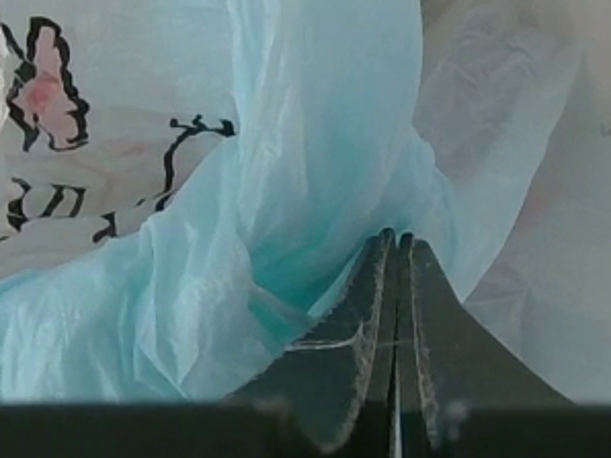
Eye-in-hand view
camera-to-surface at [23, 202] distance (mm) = 251
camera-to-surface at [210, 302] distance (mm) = 141
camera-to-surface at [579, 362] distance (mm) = 321
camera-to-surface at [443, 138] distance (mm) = 321
